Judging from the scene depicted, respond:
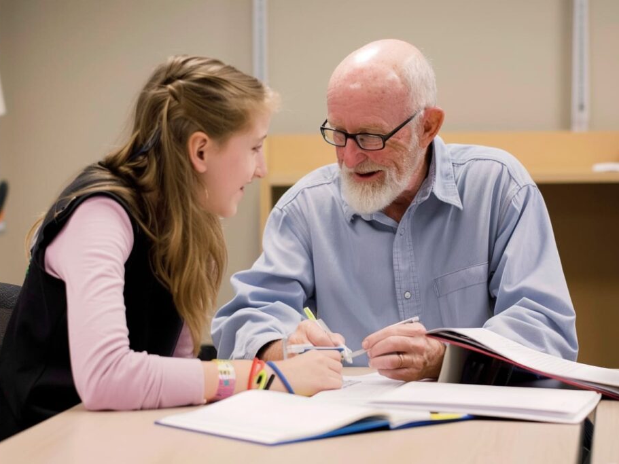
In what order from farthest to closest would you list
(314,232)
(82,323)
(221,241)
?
(314,232)
(221,241)
(82,323)

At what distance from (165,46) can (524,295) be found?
99.5 inches

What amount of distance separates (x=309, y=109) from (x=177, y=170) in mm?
2233

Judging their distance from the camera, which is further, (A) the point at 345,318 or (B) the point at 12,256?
(B) the point at 12,256

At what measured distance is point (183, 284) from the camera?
4.48ft

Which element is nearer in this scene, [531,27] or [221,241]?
[221,241]

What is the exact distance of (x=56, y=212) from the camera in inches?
48.9

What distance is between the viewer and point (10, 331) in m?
1.34

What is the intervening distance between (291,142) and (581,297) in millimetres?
1303

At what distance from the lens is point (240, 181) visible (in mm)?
1496

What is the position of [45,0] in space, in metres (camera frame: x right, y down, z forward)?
(-1.17, -1.02, 3.75)

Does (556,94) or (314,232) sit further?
(556,94)

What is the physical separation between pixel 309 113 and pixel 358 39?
1.21ft

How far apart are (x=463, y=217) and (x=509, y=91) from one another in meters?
1.84

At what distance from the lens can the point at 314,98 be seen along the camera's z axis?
3578mm

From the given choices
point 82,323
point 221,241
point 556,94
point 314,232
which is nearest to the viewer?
point 82,323

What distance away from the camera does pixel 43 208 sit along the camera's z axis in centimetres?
378

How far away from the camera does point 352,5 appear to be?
3547 mm

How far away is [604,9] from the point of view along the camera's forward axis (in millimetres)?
3379

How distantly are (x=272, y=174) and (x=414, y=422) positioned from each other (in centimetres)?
220

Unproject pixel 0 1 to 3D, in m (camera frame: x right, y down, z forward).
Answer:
(-1.36, -1.01, 3.74)

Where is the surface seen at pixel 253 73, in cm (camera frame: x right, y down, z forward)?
(-24, -67, 358)

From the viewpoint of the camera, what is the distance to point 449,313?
1745 millimetres
